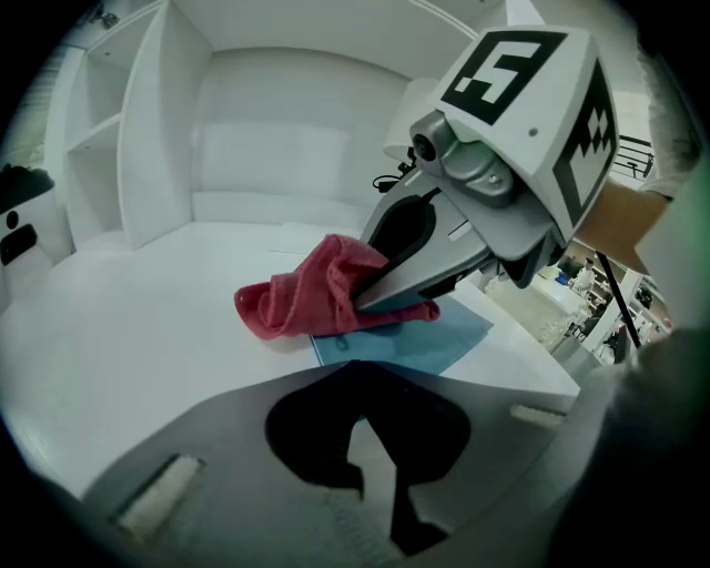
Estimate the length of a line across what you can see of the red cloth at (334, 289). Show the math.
Actual size: about 7.3 cm
Edge pixels: (327, 236), (340, 332)
Size in pixels = sqrt((340 - 327)^2 + (332 - 236)^2) = 97 px
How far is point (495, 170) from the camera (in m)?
0.066
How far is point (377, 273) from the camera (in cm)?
12.6
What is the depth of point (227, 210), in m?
0.354
